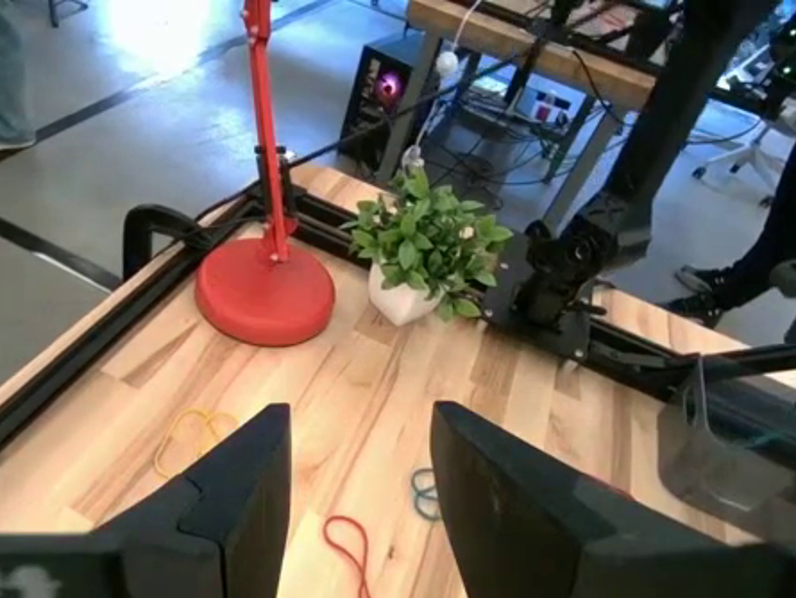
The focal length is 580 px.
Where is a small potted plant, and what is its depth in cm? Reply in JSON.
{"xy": [428, 235], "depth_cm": 55.2}
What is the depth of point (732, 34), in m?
0.454
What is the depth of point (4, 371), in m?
1.527
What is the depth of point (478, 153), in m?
2.783
